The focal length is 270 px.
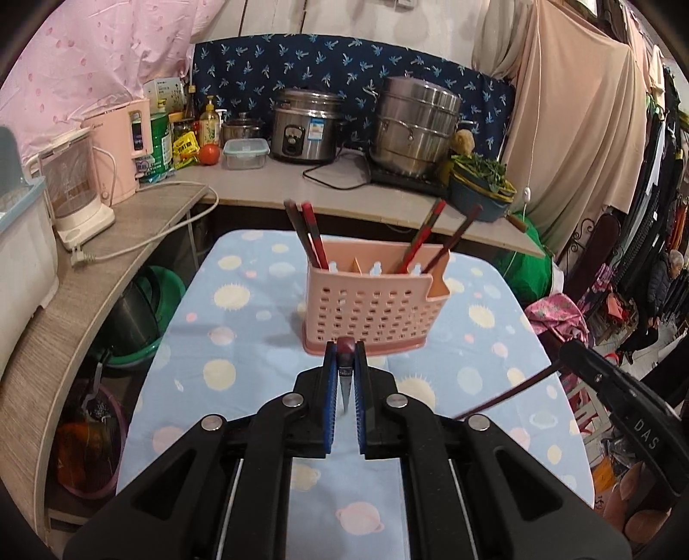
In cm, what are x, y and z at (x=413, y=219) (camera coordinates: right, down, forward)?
(17.8, -15.6, 66.4)

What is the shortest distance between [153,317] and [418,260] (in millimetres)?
646

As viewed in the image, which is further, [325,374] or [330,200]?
[330,200]

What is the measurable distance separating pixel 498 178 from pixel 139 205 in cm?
97.6

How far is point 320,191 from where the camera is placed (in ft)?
2.251

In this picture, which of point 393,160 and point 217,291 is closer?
point 217,291

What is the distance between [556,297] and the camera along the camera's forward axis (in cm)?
86.4

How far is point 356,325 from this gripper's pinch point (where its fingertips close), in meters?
0.193

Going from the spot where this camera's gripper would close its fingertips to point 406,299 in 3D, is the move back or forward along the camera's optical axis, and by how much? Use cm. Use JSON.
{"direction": "forward", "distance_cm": 17.6}

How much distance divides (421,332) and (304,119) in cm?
72.7

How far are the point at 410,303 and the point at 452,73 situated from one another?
1.109 metres

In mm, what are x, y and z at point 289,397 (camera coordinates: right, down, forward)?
(-18, 38, 79)

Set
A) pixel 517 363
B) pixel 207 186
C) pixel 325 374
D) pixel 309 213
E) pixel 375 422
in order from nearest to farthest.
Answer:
pixel 375 422 < pixel 325 374 < pixel 309 213 < pixel 517 363 < pixel 207 186

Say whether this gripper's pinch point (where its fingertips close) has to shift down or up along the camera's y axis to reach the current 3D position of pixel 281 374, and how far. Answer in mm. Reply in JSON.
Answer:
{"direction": "down", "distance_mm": 88}

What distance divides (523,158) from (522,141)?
0.080m

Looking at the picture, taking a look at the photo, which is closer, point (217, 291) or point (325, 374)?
point (325, 374)

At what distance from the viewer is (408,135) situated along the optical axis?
693 millimetres

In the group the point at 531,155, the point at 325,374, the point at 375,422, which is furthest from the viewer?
the point at 531,155

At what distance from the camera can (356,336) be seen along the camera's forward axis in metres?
0.339

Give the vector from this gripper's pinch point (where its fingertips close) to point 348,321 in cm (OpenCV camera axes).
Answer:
(0.4, 1.6, 18.7)

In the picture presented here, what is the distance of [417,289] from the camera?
11.73 inches

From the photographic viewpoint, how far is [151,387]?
10.13 inches

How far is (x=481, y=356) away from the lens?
385 mm

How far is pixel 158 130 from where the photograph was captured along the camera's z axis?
20.31 inches

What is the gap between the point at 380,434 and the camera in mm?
69

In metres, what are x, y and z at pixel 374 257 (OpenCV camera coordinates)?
(0.038, -0.028, 0.337)

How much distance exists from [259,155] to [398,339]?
0.682m
